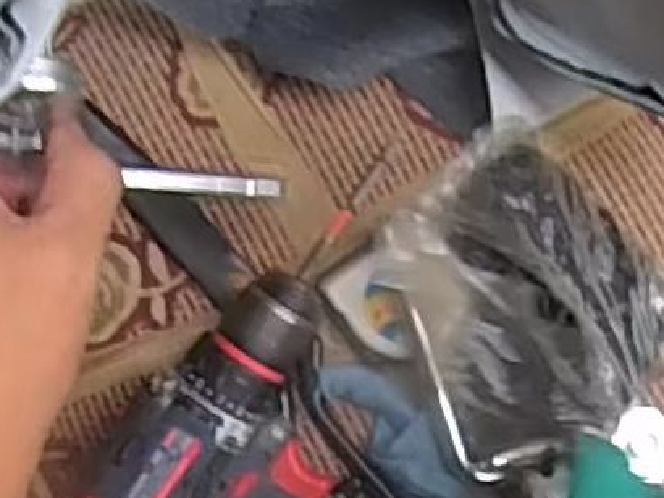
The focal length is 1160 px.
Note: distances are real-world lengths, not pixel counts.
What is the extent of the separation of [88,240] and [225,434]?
0.156 m

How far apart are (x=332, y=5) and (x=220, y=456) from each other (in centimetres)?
22.1

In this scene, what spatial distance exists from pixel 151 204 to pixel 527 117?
18.9 centimetres

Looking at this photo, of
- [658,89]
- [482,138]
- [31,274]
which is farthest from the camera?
[482,138]

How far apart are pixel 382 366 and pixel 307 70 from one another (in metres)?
0.144

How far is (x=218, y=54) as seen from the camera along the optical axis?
57.9 centimetres

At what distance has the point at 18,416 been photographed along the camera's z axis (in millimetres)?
355

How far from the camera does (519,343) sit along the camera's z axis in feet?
1.626

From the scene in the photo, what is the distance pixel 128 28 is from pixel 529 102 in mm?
204

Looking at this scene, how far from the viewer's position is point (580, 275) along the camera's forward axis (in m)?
0.515

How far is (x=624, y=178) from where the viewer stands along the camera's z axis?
22.03 inches

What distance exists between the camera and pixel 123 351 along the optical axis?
0.570 metres

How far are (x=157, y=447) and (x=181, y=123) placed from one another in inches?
6.48

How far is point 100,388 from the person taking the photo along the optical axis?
0.567 meters

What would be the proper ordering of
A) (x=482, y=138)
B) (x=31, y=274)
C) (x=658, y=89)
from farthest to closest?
(x=482, y=138)
(x=658, y=89)
(x=31, y=274)

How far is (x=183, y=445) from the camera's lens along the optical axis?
50.6 centimetres

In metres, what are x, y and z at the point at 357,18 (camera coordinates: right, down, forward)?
(0.013, -0.112, 0.562)

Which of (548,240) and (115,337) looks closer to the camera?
(548,240)

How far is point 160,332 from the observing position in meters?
0.572

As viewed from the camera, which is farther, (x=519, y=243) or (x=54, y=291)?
(x=519, y=243)

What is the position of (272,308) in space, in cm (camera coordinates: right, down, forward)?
(-2.7, 2.6, 51.9)

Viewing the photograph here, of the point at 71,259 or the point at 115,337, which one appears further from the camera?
the point at 115,337

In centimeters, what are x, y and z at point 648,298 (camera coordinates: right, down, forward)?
(14.2, 2.2, 51.9)
